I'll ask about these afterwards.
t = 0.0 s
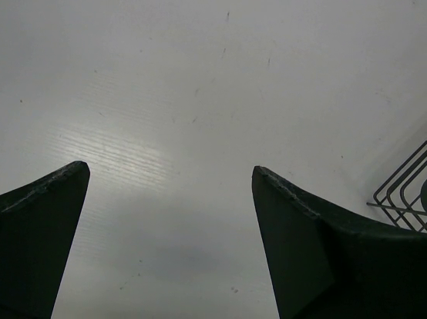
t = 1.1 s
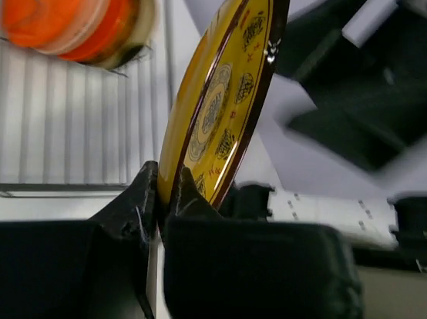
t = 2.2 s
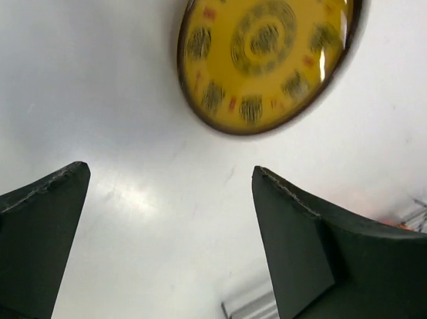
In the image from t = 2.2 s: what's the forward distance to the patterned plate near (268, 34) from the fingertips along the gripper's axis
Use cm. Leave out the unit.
10.9
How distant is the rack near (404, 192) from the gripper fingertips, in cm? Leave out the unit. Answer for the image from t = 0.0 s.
39.7
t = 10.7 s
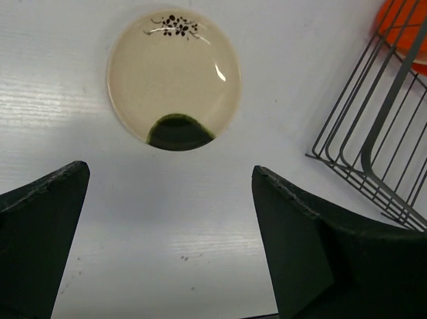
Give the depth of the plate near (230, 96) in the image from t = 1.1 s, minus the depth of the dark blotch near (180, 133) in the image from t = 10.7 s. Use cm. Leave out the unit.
-13.3
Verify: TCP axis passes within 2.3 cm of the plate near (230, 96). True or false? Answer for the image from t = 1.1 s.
False
